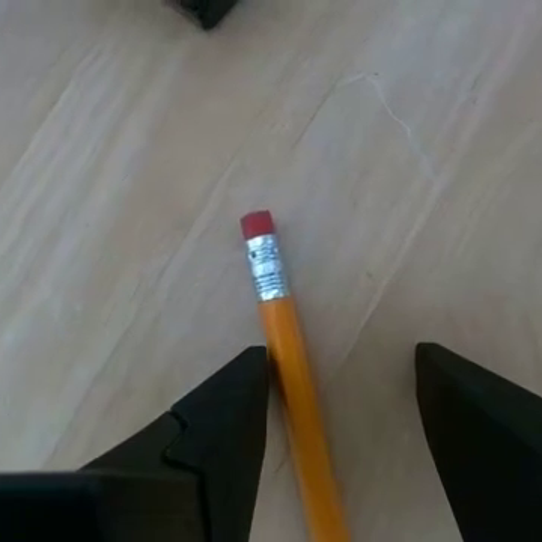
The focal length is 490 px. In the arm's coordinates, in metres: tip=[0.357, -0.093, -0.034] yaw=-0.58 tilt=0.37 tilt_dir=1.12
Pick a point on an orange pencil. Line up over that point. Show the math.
Orange pencil: at (288, 347)
Going straight down, the gripper lands at: (339, 360)
Offset right in the image ≈ -0.010 m
Offset up in the image ≈ 0.006 m
Image right, in the arm's axes = (cos(yaw), sin(yaw)) = (cos(-0.58), sin(-0.58)) = (0.836, -0.548)
Image up, in the arm's axes = (-sin(yaw), cos(yaw)) = (0.548, 0.836)
Move = offset right × image right + offset up × image up = -0.010 × (0.836, -0.548) + 0.006 × (0.548, 0.836) = (-0.005, 0.010) m
New position = tip + move = (0.357, -0.093) + (-0.005, 0.010) = (0.352, -0.083) m
Length of the move = √((-0.005)² + 0.010²) = 0.011 m
Lined up before the move (within 0.02 m)? 0.011 < 0.02, so yes
